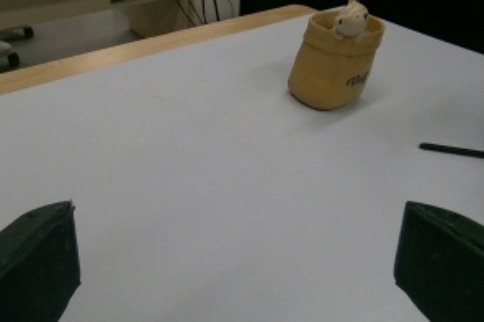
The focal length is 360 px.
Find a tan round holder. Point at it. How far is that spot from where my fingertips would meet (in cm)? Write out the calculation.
Where the fingertips would meet: at (230, 218), depth ≈ 11.4 cm
Tan round holder: at (332, 62), depth ≈ 33.9 cm
Ahead = object depth − fingertip depth = 33.9 − 11.4 = 22.5 cm
Right of the fingertips ≈ 11.8 cm
Down from the fingertips ≈ -13.5 cm
Straight-line distance = √(ahead² + right² + down²) = √(22.5² + 11.8² + (-13.5)²) = 28.8 cm
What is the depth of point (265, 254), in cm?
23.9
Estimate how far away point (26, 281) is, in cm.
7.1
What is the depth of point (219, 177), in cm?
29.3
